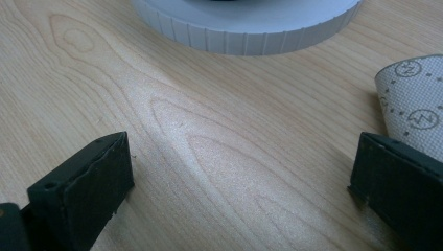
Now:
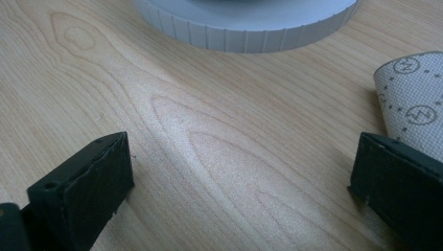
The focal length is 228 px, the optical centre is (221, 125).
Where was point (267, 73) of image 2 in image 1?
[268, 76]
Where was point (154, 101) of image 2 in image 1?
[153, 105]
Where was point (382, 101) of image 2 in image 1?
[384, 105]
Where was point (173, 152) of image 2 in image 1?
[173, 156]
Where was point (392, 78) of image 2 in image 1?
[393, 82]
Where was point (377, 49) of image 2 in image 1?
[378, 52]
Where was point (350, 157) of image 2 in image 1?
[351, 161]
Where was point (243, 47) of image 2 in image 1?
[243, 50]
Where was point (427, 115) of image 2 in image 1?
[430, 119]
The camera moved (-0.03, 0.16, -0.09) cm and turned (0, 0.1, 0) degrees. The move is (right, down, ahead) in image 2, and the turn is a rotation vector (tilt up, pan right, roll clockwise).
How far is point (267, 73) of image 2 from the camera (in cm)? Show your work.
Match in image 1: (268, 76)
Lens distortion: small
Without the rotation = (268, 76) rotated by (0, -0.1, 0) degrees = (268, 76)
Shift in y = 76 - 73 = 3 px, too small to triangulate
Depth ≈ 12.2 cm
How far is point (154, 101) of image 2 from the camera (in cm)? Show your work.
Match in image 1: (153, 105)
Lens distortion: small
Without the rotation = (153, 105) rotated by (0, -0.1, 0) degrees = (153, 105)
Shift in y = 105 - 101 = 4 px, too small to triangulate
Depth ≈ 11.4 cm
